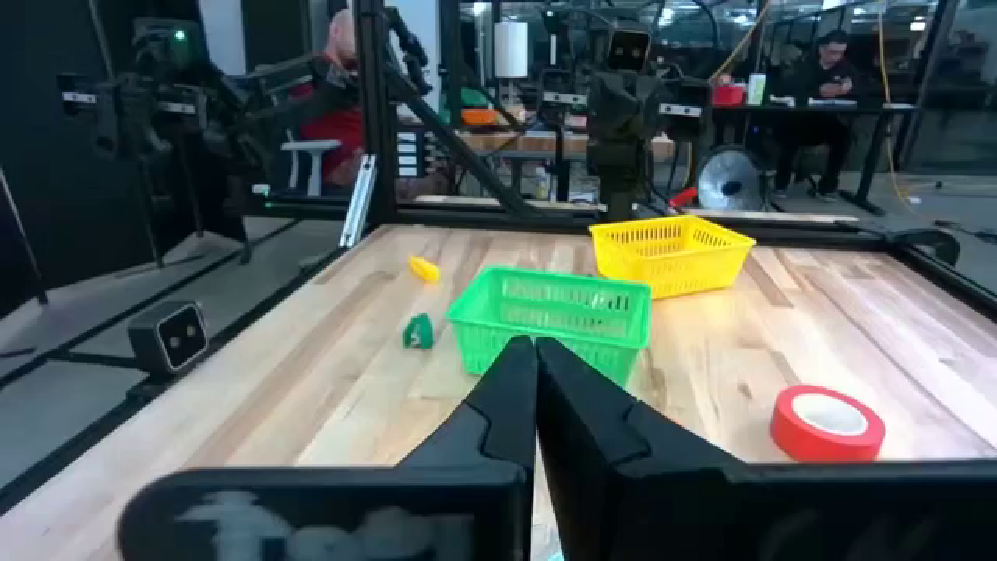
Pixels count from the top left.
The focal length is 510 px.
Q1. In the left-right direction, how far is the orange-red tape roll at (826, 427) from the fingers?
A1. right: 8.0 in

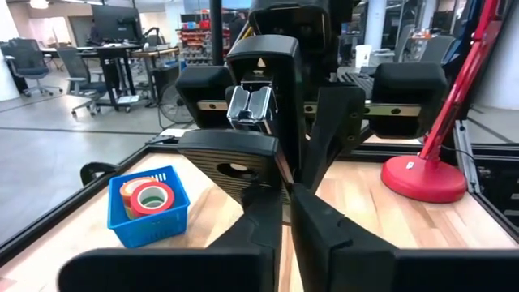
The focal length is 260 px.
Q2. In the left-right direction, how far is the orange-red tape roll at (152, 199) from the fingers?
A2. left: 7.5 in

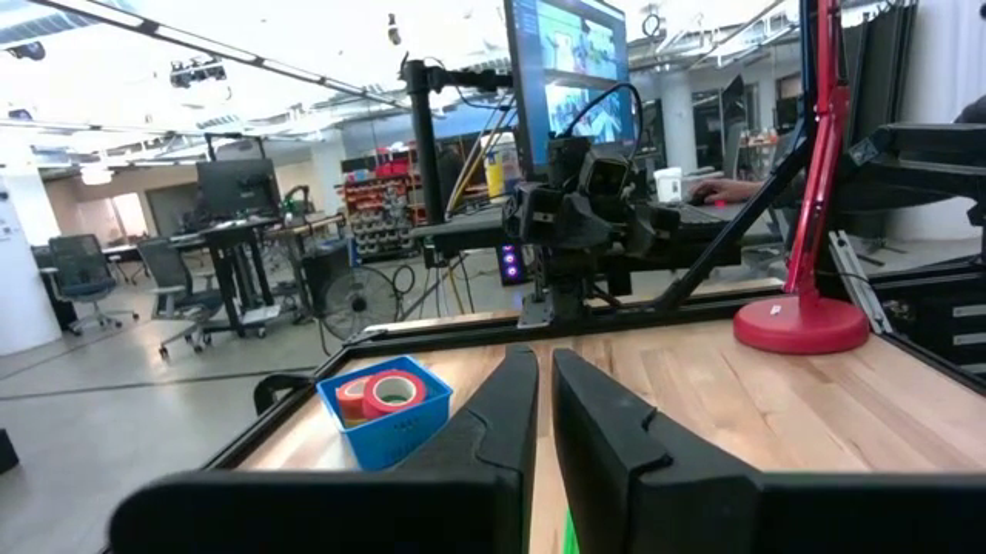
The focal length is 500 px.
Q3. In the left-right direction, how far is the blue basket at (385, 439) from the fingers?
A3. left: 4.5 in

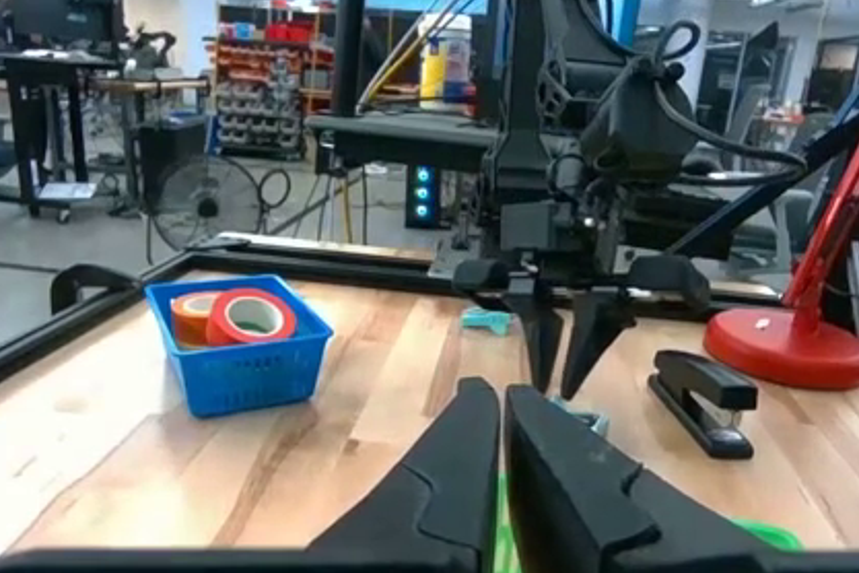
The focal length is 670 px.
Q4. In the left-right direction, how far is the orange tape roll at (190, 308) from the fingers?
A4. left: 7.7 in

